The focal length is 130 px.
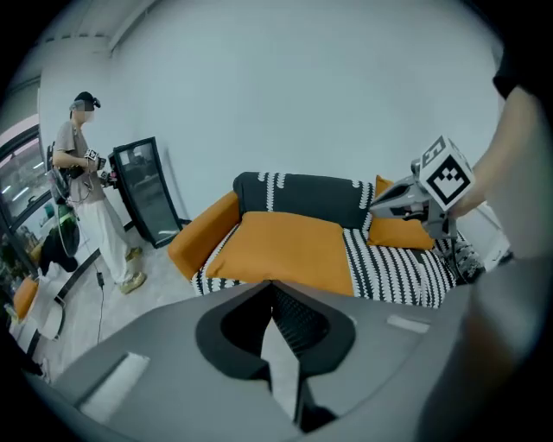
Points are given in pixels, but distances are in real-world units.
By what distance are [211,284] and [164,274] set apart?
80.1 cm

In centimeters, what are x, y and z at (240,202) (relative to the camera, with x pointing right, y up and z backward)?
(-24.2, 12.4, -88.9)

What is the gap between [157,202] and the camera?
3.345 ft

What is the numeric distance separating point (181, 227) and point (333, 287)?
154.6 centimetres

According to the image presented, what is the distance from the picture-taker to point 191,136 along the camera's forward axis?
2.692ft

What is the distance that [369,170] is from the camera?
676 mm

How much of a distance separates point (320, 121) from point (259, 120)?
1.190ft

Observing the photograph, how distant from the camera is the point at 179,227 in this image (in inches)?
49.55

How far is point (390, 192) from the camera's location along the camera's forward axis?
213 mm

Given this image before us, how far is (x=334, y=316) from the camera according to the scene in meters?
0.054

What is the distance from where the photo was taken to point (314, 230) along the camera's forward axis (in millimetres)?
515

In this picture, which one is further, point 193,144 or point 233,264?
point 193,144

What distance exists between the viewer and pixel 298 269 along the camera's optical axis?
1.242 ft

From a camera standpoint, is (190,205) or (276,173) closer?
(276,173)

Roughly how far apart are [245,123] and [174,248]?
806 mm

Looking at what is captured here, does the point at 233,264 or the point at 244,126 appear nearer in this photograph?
the point at 233,264

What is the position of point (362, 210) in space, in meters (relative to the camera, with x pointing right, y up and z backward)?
(0.541, 0.062, -0.726)
